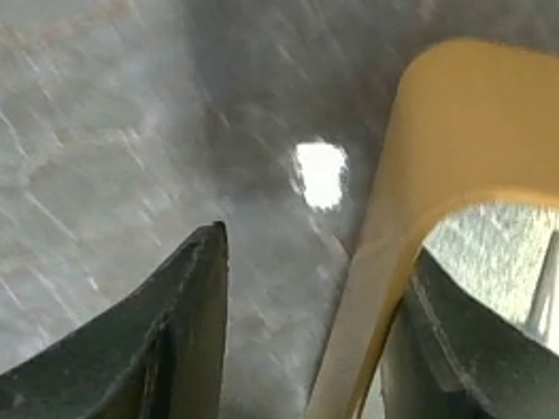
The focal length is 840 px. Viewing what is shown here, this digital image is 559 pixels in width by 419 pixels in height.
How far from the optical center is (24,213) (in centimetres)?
17.0

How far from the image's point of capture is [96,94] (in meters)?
0.154

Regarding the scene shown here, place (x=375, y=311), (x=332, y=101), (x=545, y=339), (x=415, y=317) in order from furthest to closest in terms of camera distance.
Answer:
(x=545, y=339) → (x=332, y=101) → (x=375, y=311) → (x=415, y=317)

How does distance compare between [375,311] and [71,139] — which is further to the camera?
[71,139]

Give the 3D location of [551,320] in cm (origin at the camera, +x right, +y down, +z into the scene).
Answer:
(5.4, 2.2, 16.7)

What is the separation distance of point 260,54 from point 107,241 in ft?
0.174

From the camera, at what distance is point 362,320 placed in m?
0.140

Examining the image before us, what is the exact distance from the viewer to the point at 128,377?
0.083 m

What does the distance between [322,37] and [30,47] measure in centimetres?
5.3

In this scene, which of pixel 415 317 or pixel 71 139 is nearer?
pixel 415 317

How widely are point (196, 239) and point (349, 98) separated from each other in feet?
0.123

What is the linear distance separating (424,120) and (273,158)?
38mm

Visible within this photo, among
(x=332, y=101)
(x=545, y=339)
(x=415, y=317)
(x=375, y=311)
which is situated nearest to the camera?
(x=415, y=317)

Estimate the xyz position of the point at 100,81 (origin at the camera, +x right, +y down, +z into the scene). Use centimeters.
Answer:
(-3.2, -2.3, 15.2)

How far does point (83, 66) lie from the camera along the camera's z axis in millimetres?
151

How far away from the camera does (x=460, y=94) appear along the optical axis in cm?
12.6

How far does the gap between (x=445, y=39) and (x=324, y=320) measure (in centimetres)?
6.6

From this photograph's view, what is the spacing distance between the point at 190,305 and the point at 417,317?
0.028m

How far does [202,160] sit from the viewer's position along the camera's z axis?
15.9cm

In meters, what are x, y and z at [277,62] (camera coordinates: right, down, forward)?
(0.000, -0.026, 0.146)

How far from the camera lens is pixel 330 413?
157 mm

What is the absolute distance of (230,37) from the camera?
144 mm

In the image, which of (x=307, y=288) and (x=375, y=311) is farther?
(x=307, y=288)
